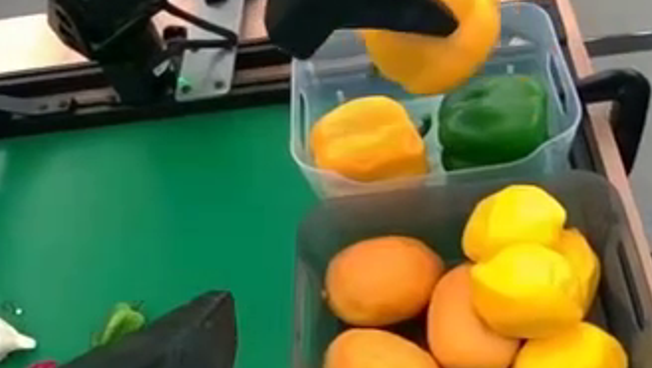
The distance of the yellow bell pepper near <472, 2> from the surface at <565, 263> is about 0.155 m.
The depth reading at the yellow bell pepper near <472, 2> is 0.345 m.
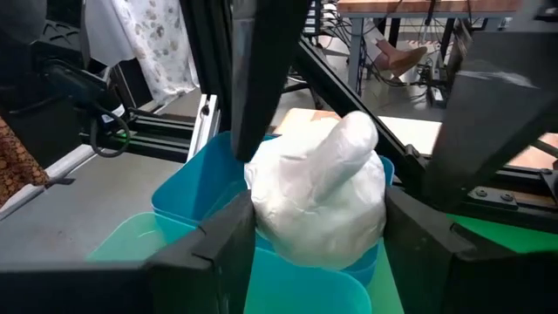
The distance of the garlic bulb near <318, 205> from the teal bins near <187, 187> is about 0.204 m.
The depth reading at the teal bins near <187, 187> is 0.269 m.
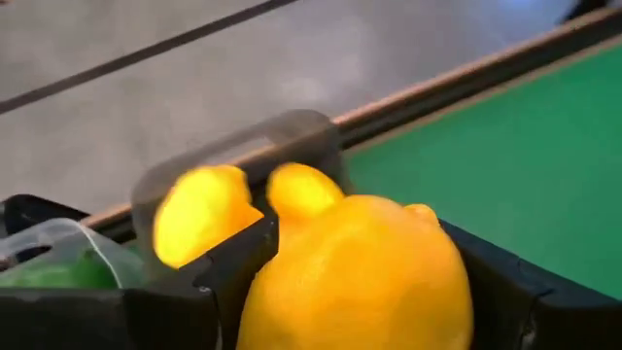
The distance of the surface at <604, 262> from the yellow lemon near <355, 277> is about 0.282 m.
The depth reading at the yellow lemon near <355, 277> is 0.068 m.
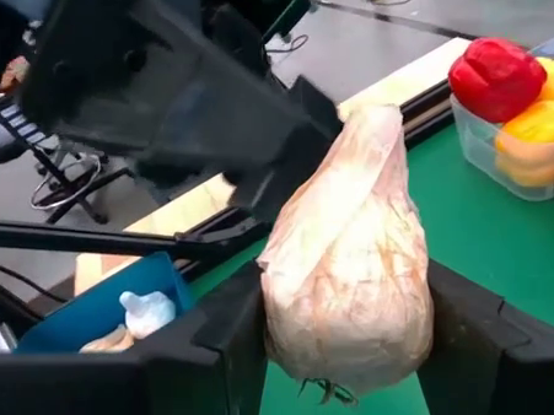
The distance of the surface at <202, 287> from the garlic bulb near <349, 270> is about 0.444 m.
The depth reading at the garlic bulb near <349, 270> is 0.081 m.
